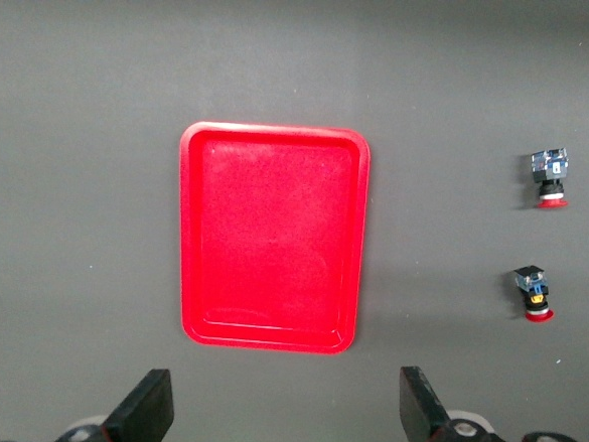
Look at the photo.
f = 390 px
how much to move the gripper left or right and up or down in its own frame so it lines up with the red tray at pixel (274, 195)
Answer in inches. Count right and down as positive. (-1.8, -3.9)
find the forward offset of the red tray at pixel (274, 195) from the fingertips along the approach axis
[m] 0.421
